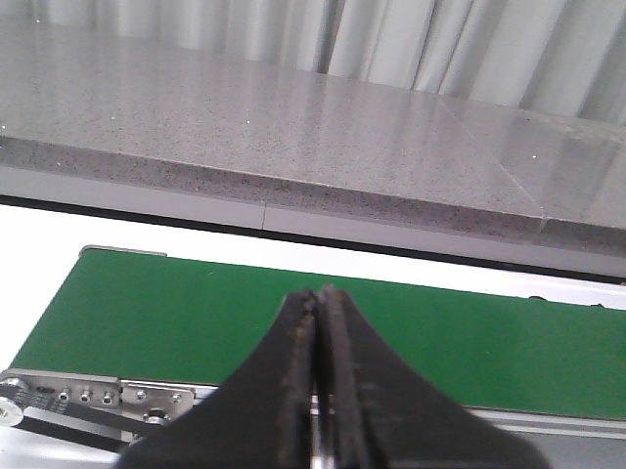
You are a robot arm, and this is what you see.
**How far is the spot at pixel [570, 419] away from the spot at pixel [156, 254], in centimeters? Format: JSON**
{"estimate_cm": 38.8}

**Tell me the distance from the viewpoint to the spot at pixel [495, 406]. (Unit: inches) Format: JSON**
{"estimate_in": 14.9}

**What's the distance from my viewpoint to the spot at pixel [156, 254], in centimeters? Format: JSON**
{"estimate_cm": 47.1}

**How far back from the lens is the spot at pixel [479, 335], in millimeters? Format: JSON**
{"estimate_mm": 449}

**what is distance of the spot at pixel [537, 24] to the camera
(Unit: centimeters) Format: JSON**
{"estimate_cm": 118.6}

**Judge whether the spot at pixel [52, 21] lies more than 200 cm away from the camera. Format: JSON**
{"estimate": false}

